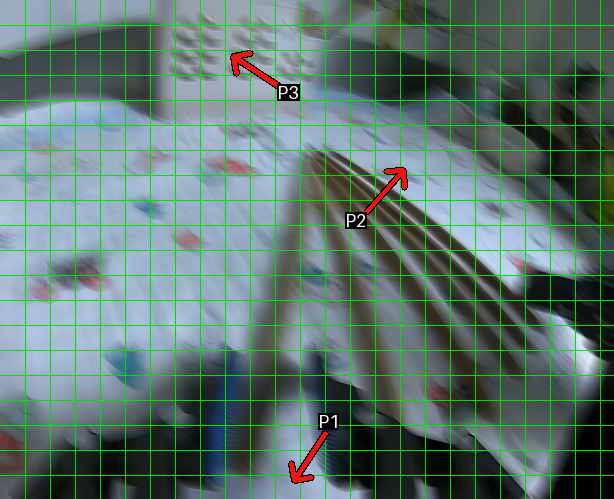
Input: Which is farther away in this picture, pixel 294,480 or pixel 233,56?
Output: Pixel 233,56
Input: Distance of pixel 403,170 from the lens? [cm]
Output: 30.6 centimetres
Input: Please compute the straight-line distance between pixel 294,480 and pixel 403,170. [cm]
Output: 29.0 centimetres
